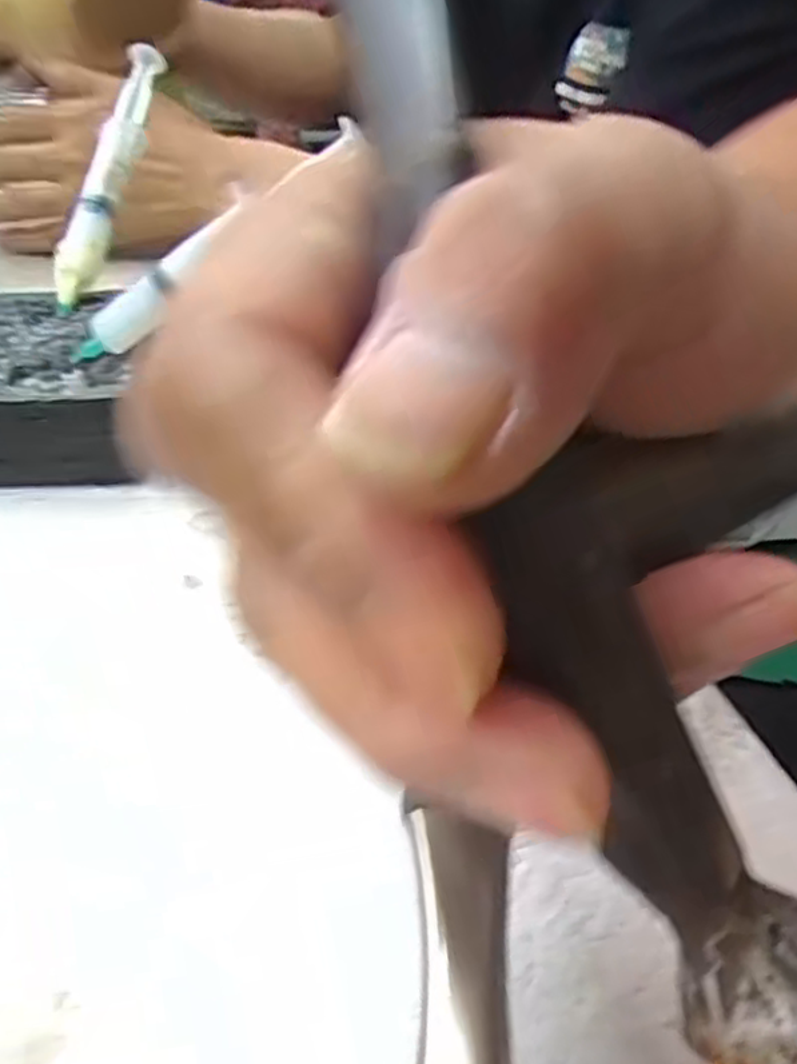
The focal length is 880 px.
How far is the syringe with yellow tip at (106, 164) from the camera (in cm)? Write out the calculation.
Opposite edges: (151, 46), (62, 309)
Real size ≈ 13.0 cm
Apparent size = sqrt((151 - 62)^2 + (309 - 46)^2) = 278 px
Distance from the camera = focal length * real size / apparent size = 880 * 13.0 / 278 = 41.2 cm
